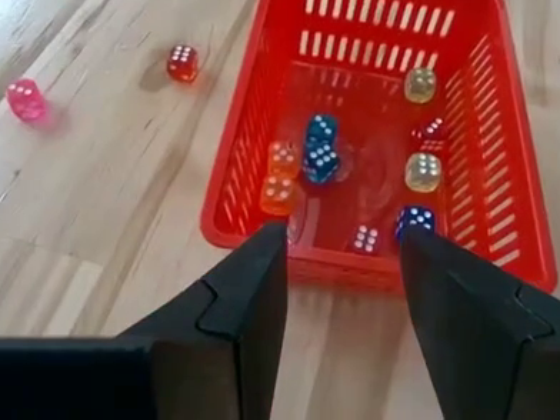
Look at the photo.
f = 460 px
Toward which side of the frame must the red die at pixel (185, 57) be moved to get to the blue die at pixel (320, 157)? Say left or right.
right
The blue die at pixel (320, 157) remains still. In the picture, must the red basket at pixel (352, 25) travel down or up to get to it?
down
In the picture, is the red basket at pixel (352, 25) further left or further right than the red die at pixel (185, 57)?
right
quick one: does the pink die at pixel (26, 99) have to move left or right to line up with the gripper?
right
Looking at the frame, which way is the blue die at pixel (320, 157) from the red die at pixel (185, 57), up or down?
down
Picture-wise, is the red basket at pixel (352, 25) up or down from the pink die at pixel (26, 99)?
up
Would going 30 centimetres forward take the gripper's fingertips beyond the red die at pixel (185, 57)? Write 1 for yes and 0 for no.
1
